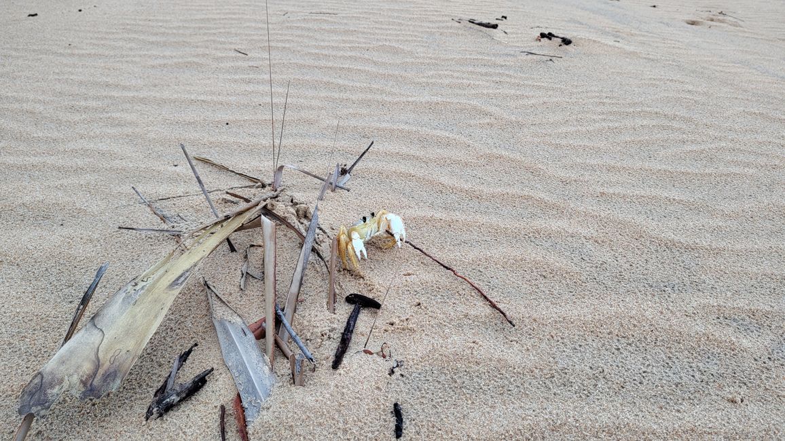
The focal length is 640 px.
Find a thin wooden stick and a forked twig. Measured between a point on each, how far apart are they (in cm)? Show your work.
Thin wooden stick: at (270, 279), depth: about 57.0 cm
Forked twig: at (461, 277), depth: about 67.3 cm
Difference across the image: about 18.1 cm
Depth difference = 67.3 - 57.0 = 10.3 cm
Straight-line distance = sqrt(difference across the image^2 + depth difference^2) = sqrt(18.1^2 + 10.3^2) = 20.8 cm
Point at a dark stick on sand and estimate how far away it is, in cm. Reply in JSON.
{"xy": [84, 303], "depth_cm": 55.6}
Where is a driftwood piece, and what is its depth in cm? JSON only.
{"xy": [122, 327], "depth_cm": 51.6}
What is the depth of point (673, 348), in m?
0.603
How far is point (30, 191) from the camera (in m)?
0.803
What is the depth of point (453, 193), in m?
0.833
